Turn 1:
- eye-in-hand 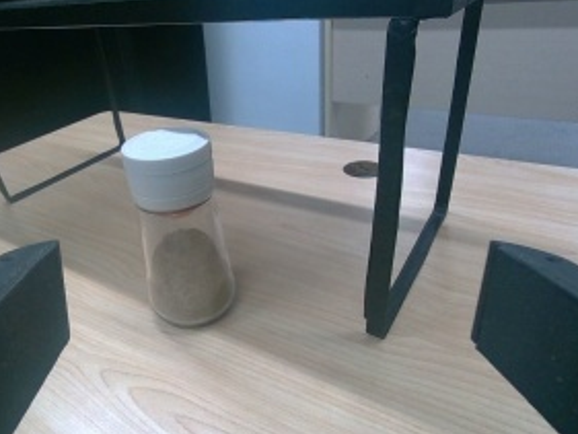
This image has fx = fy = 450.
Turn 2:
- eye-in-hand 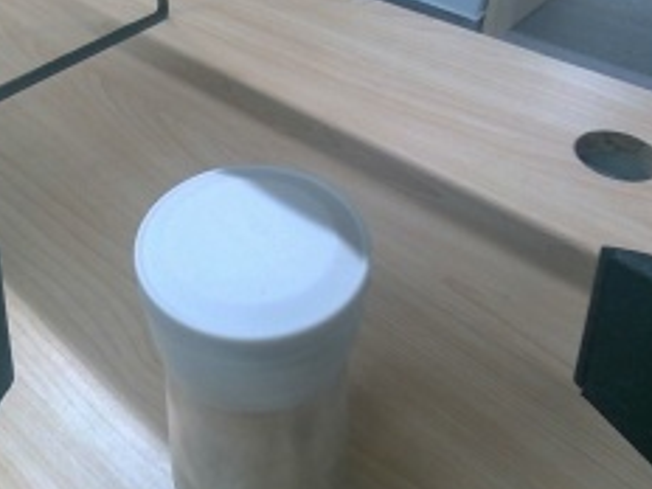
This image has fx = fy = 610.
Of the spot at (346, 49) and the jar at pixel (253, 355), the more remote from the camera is the spot at (346, 49).
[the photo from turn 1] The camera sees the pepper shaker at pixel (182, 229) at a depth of 33.4 cm.
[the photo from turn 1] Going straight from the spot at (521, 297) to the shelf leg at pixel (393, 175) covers 19.7 cm.
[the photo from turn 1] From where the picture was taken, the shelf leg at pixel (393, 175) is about 28.2 cm away.
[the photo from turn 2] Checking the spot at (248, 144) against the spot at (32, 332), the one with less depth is the spot at (32, 332).
